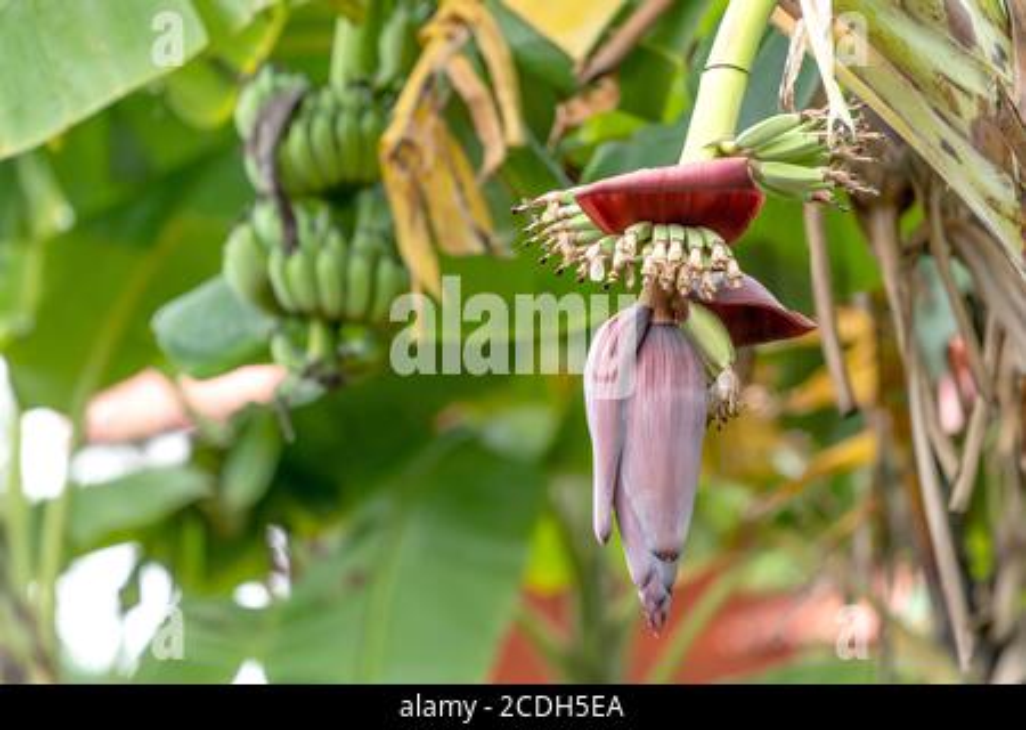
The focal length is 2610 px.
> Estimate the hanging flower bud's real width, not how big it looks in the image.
0.08 m
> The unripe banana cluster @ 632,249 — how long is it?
About 0.17 m.
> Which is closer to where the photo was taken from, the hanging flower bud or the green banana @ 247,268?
The hanging flower bud is nearer.
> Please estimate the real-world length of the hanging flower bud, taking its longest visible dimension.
Looks like 0.25 m.
